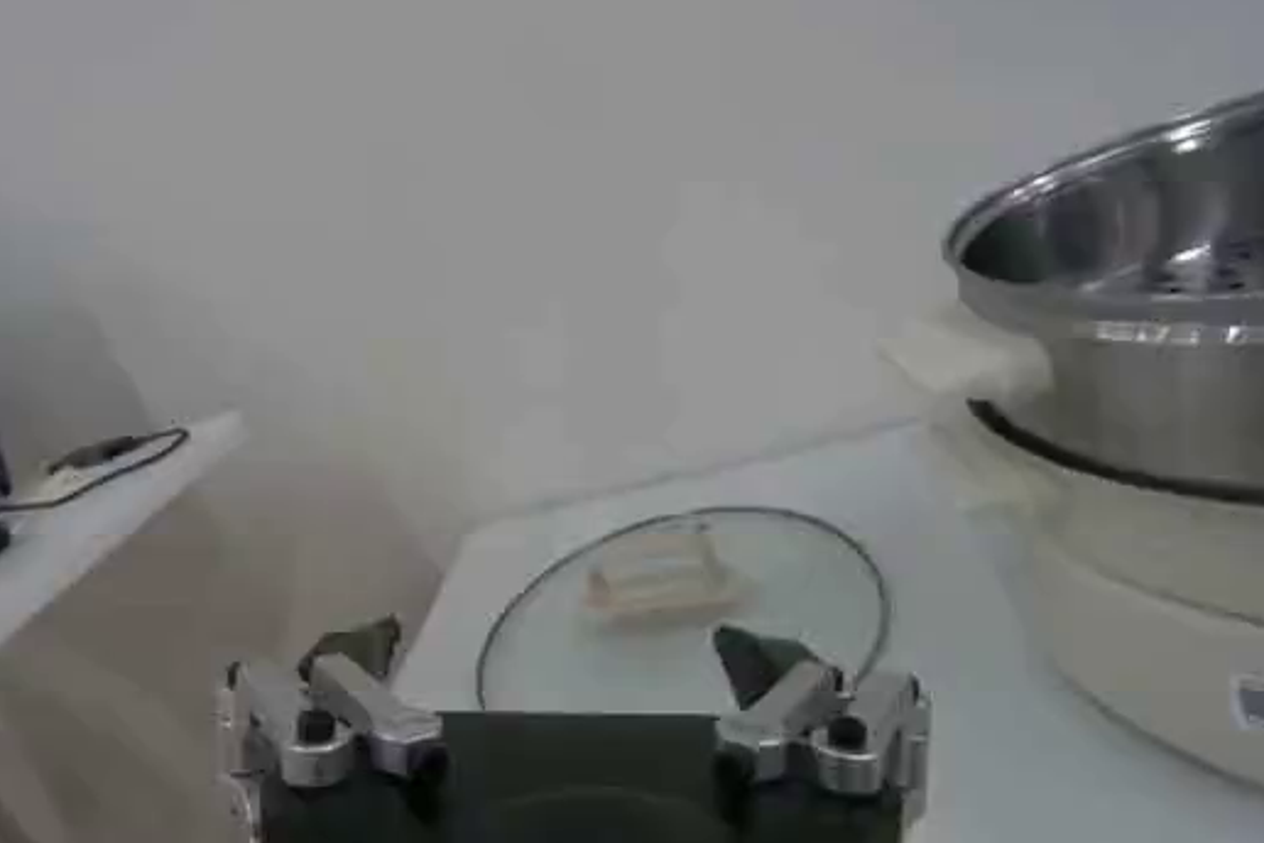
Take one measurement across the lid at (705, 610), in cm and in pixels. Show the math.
Real span ≈ 28.4 cm
Edges: (510, 610), (885, 610)
Span in the image = 885 - 510 = 375 px
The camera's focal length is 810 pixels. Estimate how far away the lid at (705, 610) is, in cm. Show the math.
Depth = focal length × real span / span in the image = 810 × 28.4 / 375 = 61.3 cm
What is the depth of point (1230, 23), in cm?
53.0
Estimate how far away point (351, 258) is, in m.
0.765
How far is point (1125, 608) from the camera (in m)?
0.337
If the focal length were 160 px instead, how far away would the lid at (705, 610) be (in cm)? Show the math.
Depth = focal length × real span / span in the image = 160 × 28.4 / 375 = 12.1 cm
